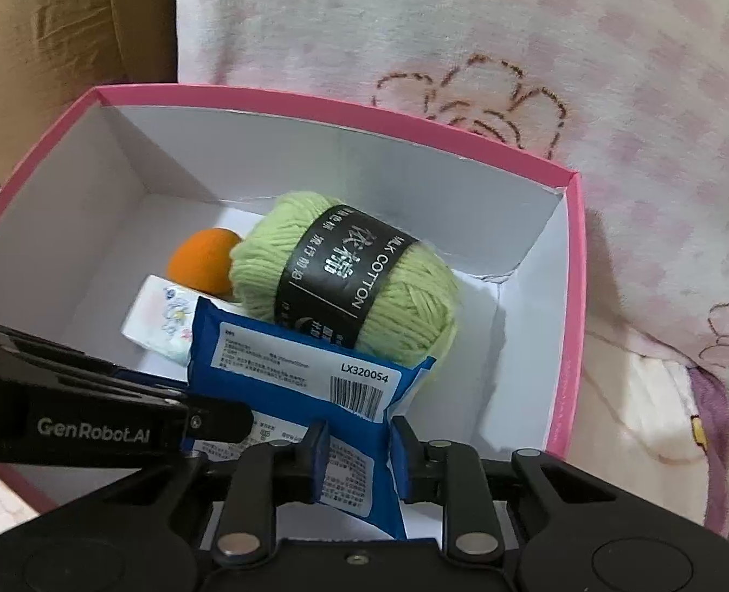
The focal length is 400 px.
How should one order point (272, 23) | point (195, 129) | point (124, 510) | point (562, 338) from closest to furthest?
point (124, 510) < point (562, 338) < point (272, 23) < point (195, 129)

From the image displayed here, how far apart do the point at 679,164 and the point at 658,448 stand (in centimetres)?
17.0

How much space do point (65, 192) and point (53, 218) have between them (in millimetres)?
18

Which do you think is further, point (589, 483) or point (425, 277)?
point (425, 277)

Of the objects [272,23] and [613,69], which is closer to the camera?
[613,69]

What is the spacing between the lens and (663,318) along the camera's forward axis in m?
0.201

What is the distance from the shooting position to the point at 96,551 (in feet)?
0.143

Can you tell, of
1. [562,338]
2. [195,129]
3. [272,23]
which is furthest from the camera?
[195,129]

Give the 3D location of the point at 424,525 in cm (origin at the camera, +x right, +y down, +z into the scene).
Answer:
(2.9, 10.6, 16.5)

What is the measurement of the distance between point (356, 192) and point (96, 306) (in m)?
0.185

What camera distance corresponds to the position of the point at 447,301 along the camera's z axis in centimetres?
17.2

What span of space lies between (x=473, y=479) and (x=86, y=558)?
74 mm

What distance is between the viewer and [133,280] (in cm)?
23.9

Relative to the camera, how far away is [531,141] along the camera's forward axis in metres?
0.172

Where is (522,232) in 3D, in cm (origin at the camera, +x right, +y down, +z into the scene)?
(8.1, -3.4, 19.8)

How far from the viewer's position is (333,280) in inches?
6.58

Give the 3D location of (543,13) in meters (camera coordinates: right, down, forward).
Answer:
(0.073, -0.118, 0.124)

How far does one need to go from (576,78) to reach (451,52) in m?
0.056

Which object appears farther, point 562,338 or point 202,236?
point 202,236

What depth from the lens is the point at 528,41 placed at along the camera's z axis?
13.7 centimetres

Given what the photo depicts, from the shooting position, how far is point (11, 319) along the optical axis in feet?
0.558

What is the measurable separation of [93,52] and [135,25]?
0.102ft

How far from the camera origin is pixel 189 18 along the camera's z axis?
167 mm
